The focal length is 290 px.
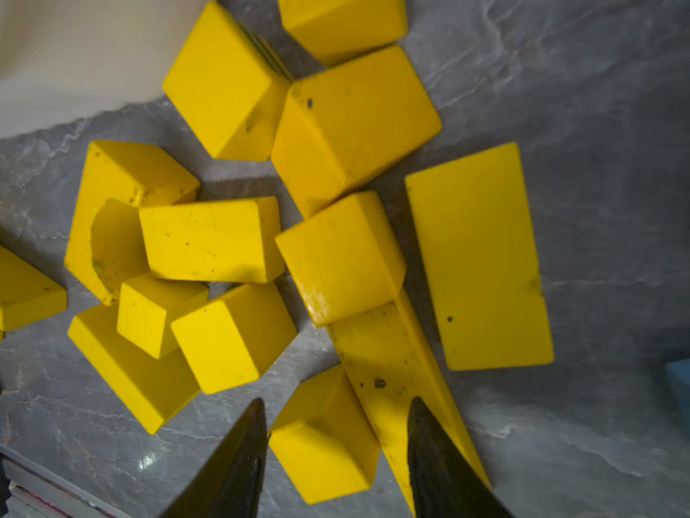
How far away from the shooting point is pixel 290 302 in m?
0.127

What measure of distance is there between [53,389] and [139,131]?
0.658ft

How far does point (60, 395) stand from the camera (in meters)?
0.204

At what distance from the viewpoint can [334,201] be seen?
0.296 ft

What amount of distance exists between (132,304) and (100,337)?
0.084 ft

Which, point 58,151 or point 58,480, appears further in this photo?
point 58,480

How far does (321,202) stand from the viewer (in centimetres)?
9.4

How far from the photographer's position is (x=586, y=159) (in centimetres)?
8.6

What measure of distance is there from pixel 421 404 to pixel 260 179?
0.097 m

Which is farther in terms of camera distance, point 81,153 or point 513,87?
point 81,153

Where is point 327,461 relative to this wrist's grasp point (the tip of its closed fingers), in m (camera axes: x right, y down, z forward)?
(-0.003, 0.019, 0.009)

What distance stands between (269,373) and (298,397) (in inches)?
1.01

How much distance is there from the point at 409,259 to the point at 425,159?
1.30 inches

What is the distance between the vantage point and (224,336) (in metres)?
0.103

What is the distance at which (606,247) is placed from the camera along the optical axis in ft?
0.296

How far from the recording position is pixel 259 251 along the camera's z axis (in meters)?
0.108

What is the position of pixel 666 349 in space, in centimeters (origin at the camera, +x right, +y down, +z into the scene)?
(9.7, 2.5, 9.2)

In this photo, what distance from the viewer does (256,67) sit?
78mm

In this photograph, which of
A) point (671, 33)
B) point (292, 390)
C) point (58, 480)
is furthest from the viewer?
point (58, 480)

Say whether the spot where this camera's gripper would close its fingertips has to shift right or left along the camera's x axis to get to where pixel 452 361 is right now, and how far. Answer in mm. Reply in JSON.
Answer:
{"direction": "right", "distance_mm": 38}

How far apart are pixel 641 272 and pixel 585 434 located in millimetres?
55

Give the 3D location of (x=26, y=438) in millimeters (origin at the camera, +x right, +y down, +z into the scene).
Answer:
(-268, 140, 236)

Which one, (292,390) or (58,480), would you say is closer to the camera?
(292,390)

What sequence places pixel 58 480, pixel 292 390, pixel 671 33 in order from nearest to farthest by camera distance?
pixel 671 33, pixel 292 390, pixel 58 480

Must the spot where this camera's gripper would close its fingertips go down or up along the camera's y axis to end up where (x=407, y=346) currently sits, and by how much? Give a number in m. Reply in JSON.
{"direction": "up", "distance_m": 0.021}

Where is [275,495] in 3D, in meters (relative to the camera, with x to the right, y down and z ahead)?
(-0.039, 0.121, 0.160)

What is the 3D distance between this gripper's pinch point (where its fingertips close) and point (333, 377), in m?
0.022
